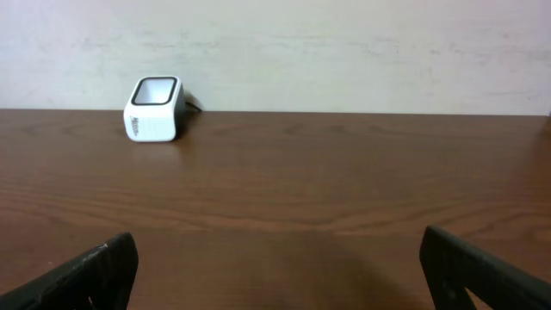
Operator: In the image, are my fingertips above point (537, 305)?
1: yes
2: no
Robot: 1
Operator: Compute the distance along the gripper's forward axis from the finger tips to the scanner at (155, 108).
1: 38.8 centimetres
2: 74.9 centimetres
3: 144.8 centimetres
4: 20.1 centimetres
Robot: 1
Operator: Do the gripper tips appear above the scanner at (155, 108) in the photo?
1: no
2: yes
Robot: 1
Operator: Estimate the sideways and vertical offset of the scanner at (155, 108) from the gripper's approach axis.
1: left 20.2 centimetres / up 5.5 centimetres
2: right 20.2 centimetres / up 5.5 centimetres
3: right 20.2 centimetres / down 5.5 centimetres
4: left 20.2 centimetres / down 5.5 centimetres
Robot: 4
